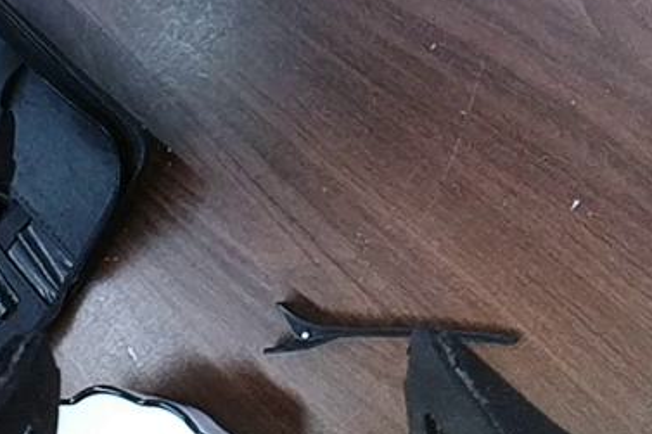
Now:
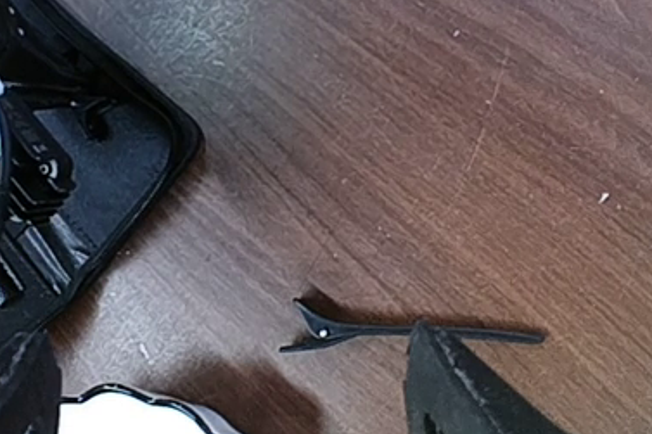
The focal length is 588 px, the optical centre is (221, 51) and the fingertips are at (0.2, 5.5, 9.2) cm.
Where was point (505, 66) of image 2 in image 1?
[480, 78]
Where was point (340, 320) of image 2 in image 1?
[321, 323]
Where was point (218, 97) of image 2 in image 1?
[203, 108]
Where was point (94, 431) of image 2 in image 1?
[87, 431]
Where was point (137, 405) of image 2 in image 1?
[127, 405]
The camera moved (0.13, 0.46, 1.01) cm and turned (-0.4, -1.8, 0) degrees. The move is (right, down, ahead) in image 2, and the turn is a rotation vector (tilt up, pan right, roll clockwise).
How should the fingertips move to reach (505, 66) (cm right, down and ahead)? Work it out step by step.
Same point in image 1: (480, 78)
Lens distortion: too large to triangulate
Depth by eye ~ 25.7 cm
Right of the camera ~ 13.5 cm
Down from the camera ~ 0.7 cm
From the fingertips = (right, down, depth) - fingertips = (13.5, 0.7, 25.7) - (0.2, 5.5, 9.2) = (13.3, -4.8, 16.5) cm
If I closed now, would that point be between the fingertips? no
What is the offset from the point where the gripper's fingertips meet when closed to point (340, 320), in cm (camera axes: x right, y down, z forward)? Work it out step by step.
Same point in image 1: (321, 323)
Lens distortion: too large to triangulate
Depth by eye ~ 24.4 cm
Right of the camera ~ 5.4 cm
Down from the camera ~ 12.2 cm
From the fingertips = (right, down, depth) - fingertips = (5.4, 12.2, 24.4) - (0.2, 5.5, 9.2) = (5.2, 6.7, 15.2) cm
If I closed now, would that point be between the fingertips? no
